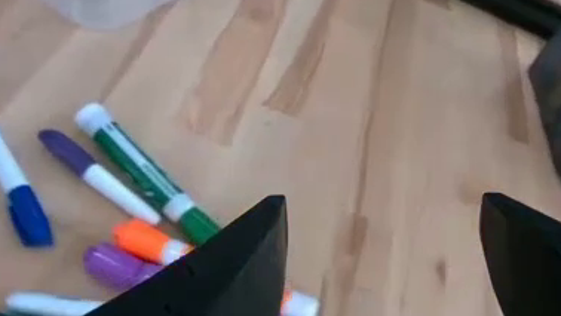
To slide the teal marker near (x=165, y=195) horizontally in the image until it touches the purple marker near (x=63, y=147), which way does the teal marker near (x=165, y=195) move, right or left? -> Left.
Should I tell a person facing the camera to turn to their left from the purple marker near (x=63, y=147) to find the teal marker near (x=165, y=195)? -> Yes.
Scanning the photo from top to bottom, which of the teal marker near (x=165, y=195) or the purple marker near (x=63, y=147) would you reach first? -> The purple marker.
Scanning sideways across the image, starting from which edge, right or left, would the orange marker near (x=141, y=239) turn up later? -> Right.
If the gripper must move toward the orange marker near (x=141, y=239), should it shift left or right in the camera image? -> Left.
